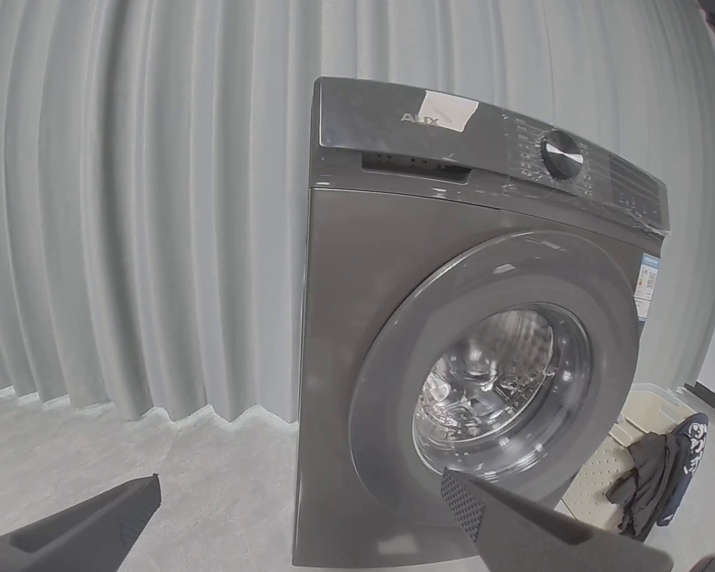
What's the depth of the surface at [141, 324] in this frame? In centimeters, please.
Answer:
77.9 cm, roughly.
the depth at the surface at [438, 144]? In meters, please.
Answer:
I'd estimate 0.307 m.
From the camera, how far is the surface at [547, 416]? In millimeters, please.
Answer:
Around 460 mm.
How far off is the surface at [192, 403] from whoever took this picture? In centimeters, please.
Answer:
Roughly 87.4 cm from the viewpoint.
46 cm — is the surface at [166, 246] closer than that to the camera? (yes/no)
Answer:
no
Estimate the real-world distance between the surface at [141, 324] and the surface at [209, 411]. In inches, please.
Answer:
Around 15.7 in, point to point.
